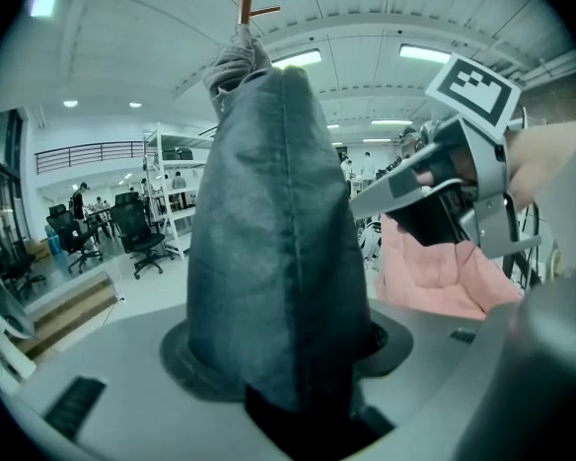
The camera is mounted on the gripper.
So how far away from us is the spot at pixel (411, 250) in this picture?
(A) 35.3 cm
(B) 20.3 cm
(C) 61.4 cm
C
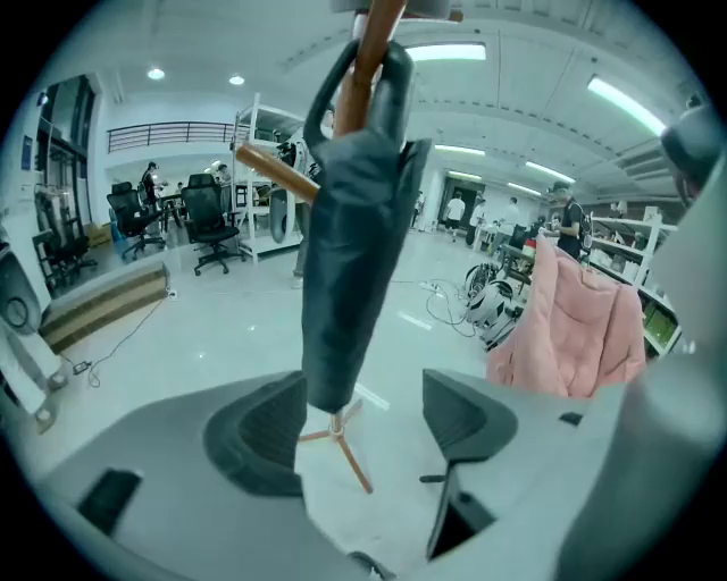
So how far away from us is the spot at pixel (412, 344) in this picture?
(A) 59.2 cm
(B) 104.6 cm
B
